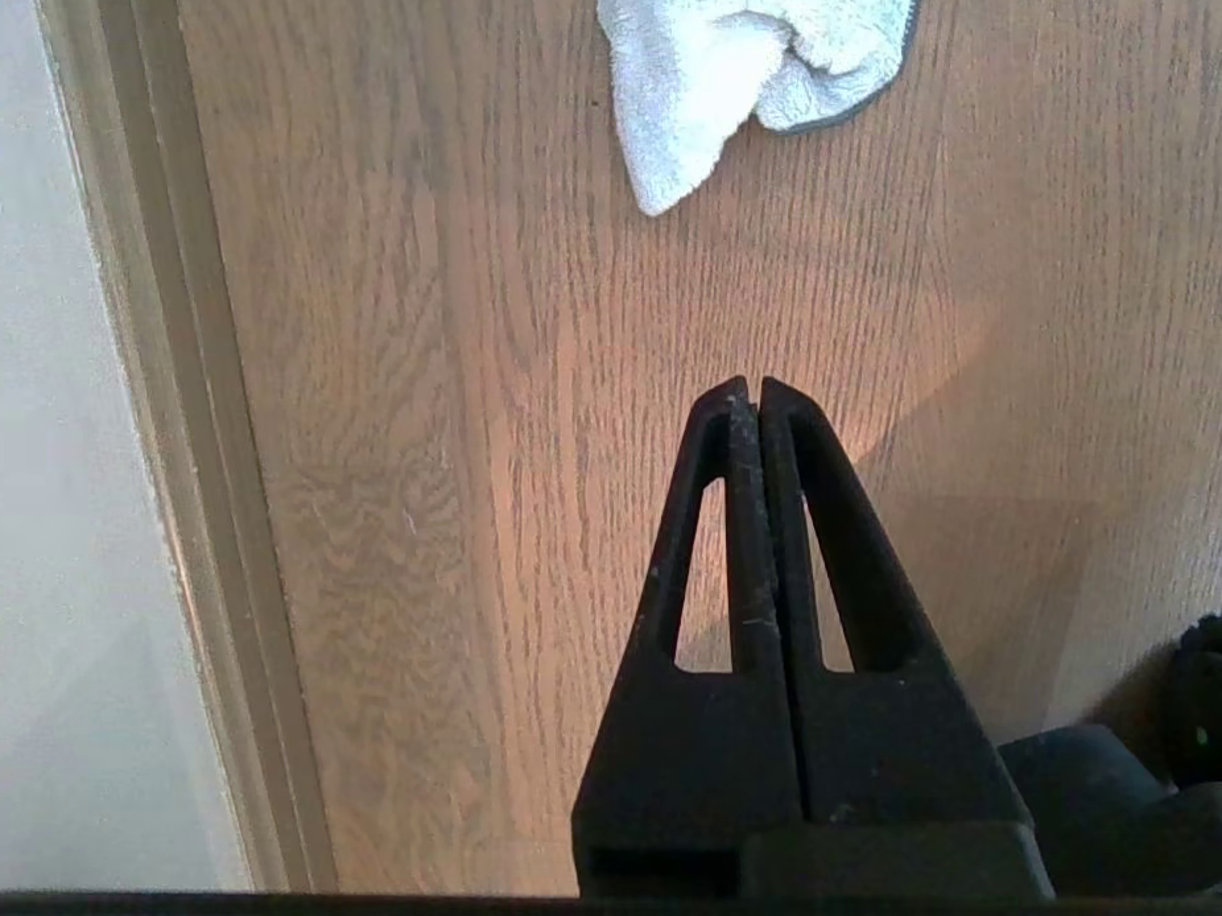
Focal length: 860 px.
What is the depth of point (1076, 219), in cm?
44.1
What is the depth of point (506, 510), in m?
0.516
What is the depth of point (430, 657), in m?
0.561
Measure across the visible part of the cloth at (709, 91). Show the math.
Physical size ≈ 12.9 cm
Endpoints: (611, 91), (882, 91)
Size in pixels = 882 − 611 = 271 px
